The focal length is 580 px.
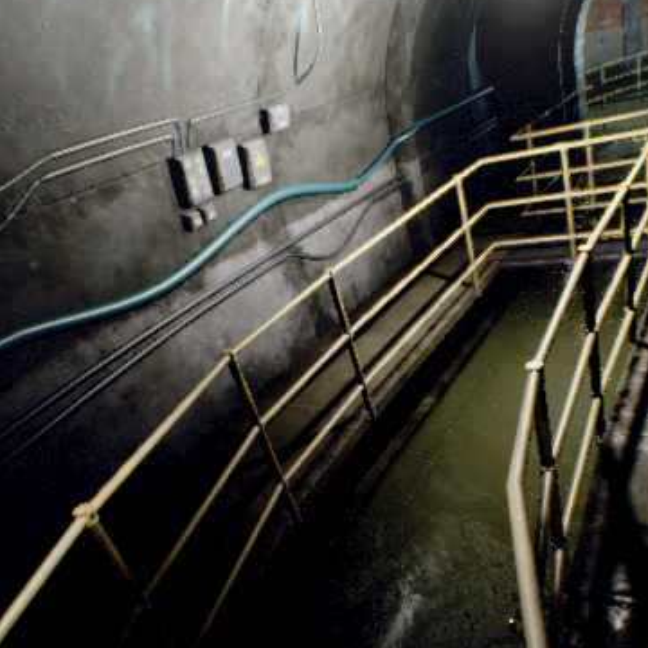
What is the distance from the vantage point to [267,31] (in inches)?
206

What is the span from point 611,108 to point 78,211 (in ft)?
72.8

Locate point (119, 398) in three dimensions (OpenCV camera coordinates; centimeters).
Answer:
(-154, 58, 437)

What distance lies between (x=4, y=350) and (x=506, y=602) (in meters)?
3.62

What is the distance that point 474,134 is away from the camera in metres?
9.85

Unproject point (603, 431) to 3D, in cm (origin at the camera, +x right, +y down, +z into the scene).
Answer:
(182, 71, 363)

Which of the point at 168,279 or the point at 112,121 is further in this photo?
the point at 168,279

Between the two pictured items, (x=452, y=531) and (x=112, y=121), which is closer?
(x=112, y=121)

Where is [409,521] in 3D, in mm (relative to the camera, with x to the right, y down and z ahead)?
(740, 1715, 4805)

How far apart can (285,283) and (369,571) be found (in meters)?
2.98

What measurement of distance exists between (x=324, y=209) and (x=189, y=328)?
2.35m

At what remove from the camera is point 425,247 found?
809cm

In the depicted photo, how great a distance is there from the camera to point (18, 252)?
373cm

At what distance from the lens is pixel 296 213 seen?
6165 millimetres

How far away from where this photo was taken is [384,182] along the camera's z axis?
7605mm

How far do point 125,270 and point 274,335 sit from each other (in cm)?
183

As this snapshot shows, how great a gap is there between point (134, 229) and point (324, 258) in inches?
93.8

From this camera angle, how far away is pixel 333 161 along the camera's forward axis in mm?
6680

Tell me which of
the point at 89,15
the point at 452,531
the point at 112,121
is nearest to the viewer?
the point at 89,15

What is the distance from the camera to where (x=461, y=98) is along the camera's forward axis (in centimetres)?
946

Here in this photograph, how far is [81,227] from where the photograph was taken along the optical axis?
13.6 ft

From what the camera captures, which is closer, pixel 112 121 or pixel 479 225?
pixel 112 121

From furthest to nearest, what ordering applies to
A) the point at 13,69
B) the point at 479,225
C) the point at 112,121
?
the point at 479,225, the point at 112,121, the point at 13,69
